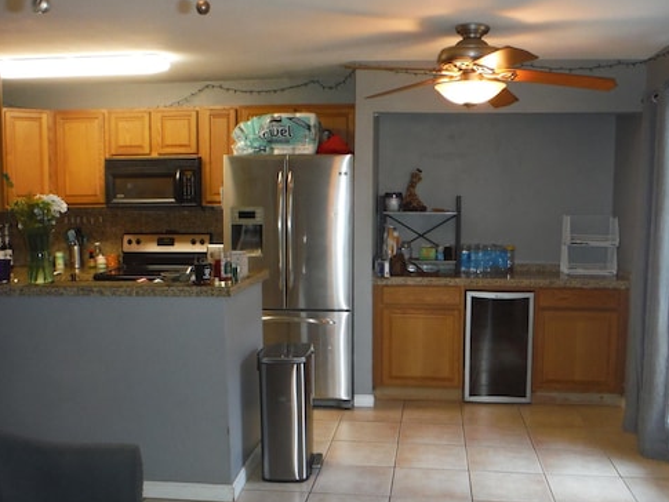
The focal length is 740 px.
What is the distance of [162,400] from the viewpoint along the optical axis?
3.54 m

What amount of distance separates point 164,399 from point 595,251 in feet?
11.9

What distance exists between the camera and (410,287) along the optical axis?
17.2ft

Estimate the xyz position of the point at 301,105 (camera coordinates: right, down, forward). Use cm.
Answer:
(-25, -111, 564)

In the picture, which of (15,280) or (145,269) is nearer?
(15,280)

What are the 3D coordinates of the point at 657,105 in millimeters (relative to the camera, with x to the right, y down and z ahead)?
(1846, -831, 4262)

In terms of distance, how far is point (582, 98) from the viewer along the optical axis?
16.5 ft

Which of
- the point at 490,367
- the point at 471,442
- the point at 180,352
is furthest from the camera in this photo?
the point at 490,367

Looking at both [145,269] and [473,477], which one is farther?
[145,269]

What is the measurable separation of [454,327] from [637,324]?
124cm

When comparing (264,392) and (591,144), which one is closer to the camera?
(264,392)

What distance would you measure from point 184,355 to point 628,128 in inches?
143

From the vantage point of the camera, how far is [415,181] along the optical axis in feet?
18.6

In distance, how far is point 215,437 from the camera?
11.5 ft

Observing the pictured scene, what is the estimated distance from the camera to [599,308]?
516cm

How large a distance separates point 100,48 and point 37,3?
7.89 ft

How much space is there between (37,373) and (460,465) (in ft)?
7.50

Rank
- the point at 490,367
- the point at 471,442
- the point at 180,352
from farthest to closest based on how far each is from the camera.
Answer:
the point at 490,367, the point at 471,442, the point at 180,352

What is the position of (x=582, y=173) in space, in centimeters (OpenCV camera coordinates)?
(191, -60, 571)

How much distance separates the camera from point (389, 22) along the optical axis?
3.83 meters

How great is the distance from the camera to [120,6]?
3530 mm

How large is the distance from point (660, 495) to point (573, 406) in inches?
62.6

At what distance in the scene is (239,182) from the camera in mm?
5091
